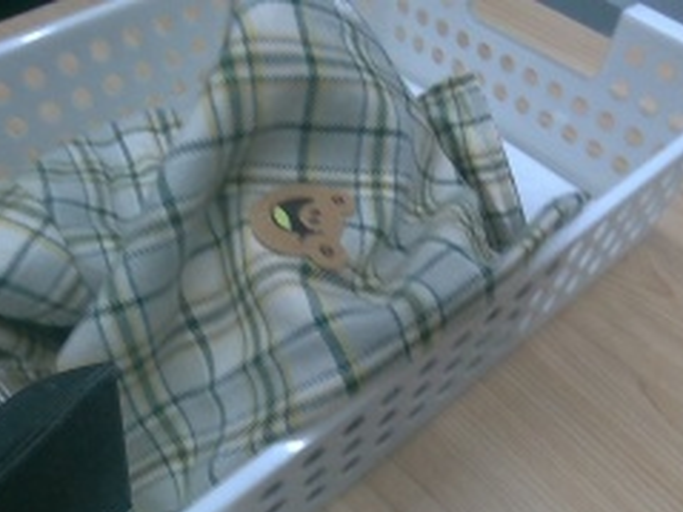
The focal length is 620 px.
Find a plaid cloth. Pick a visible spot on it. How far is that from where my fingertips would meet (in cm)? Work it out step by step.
Where the fingertips would meet: pixel (407, 390), depth: about 11.2 cm
Plaid cloth: pixel (47, 290), depth: about 17.1 cm
Ahead = object depth - fingertip depth = 17.1 - 11.2 = 5.9 cm
Right of the fingertips: about -9.5 cm
Down from the fingertips: about -2.3 cm
Straight-line distance = sqrt(ahead^2 + right^2 + down^2) = sqrt(5.9^2 + (-9.5)^2 + (-2.3)^2) = 11.4 cm
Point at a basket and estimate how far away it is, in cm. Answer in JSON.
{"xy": [607, 130], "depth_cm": 28.4}
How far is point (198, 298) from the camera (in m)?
0.168
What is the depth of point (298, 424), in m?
0.142
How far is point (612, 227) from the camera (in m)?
0.232
